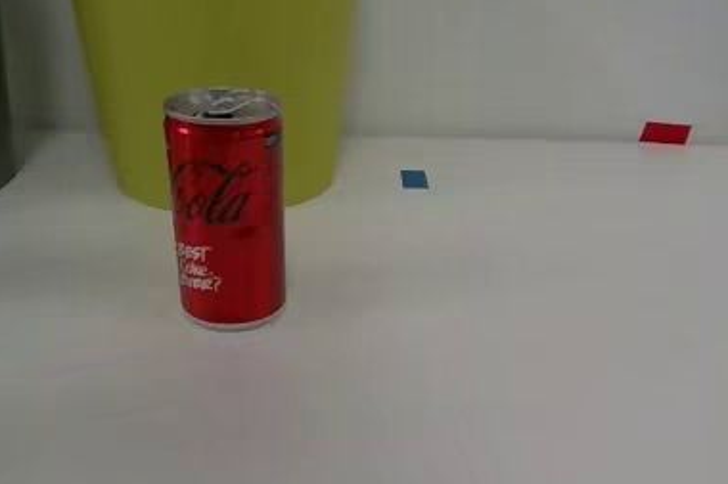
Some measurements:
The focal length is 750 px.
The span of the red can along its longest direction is 10.9 cm.
